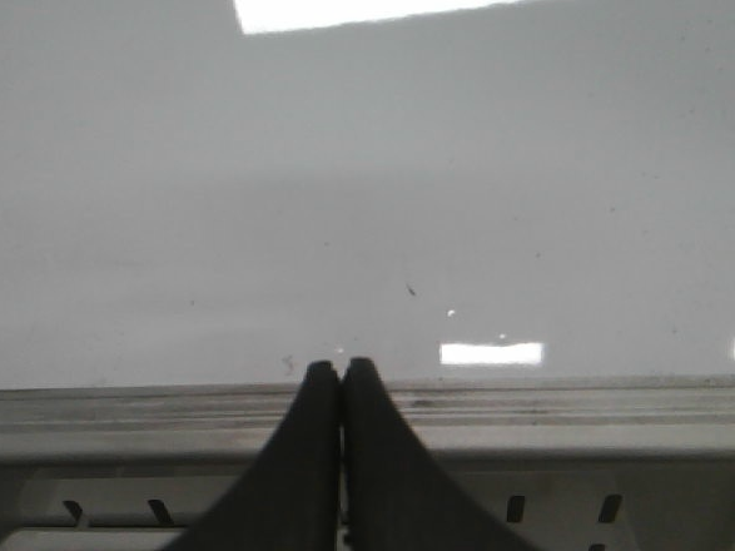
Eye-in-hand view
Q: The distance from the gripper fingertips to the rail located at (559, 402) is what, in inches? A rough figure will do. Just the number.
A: 3
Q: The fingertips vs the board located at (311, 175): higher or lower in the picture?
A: lower
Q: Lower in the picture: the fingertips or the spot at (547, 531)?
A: the spot at (547, 531)
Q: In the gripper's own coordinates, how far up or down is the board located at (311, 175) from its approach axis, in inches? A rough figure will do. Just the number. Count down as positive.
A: -1
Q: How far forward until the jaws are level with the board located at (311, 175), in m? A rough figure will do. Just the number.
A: 0.08
